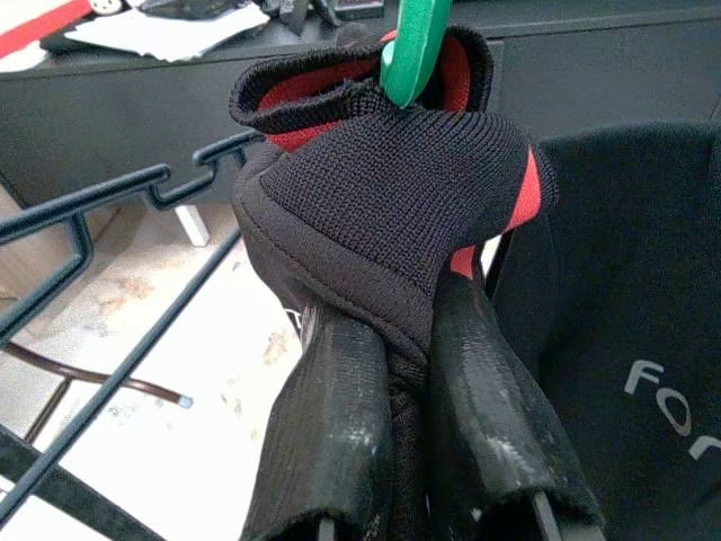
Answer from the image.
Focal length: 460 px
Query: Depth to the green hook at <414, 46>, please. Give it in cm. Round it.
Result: around 7 centimetres
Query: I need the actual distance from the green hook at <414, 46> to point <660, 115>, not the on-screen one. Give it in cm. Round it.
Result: around 91 centimetres
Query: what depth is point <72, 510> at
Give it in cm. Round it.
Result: around 32 centimetres
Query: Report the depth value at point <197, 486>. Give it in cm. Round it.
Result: around 81 centimetres
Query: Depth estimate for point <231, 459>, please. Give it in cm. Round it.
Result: around 83 centimetres
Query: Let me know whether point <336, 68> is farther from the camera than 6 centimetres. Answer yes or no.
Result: yes
